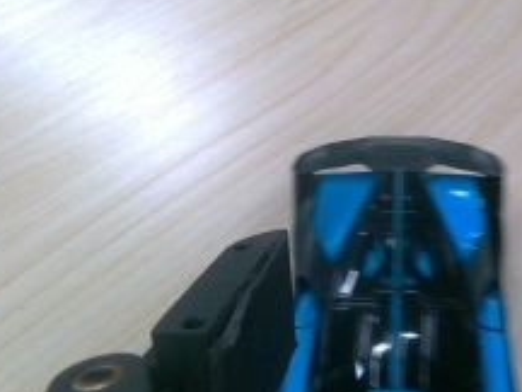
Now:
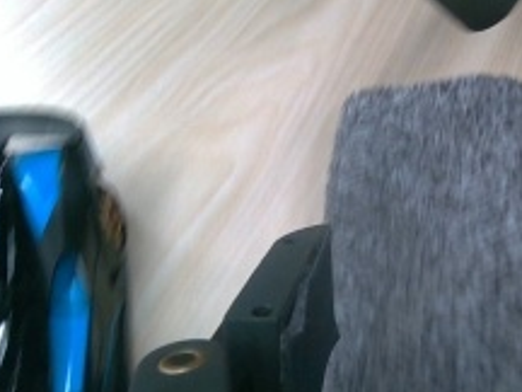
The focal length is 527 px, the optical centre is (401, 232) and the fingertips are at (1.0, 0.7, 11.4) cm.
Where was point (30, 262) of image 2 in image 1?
[460, 278]
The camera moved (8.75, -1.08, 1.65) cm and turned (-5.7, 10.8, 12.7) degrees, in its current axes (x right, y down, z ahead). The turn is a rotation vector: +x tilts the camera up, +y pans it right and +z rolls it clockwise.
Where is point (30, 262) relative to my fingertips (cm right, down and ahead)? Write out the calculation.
Match in image 1: (460, 278)
Lens distortion: small
With the camera's turn undone = (460, 278) rotated by (5.7, -10.8, -12.7) degrees = (364, 223)
Parallax in x = 364 - 30 = 334 px
Pixels from centre = 364 - 401 = -37 px
Depth = (focal length · move right - pixels from centre · move ahead) / parallax = (527 · 8.75 - (-37) · 1.65) / 334 = (4611.25 - (-61.05)) / 334 = 4672.3 / 334 = 14.0 cm
Right of the camera = (x - centre x) · depth / focal length = (30 - 401) · 14.0 / 527 = -9.9 cm
Down from the camera = (y - centre y) · depth / focal length = (262 - 232) · 14.0 / 527 = 0.8 cm
From the fingertips = (right, down, depth) - fingertips = (-9.9, 0.8, 14.0) - (1.0, 0.7, 11.4) = (-10.9, 0.1, 2.6) cm
Is that point where the fingertips would close? no
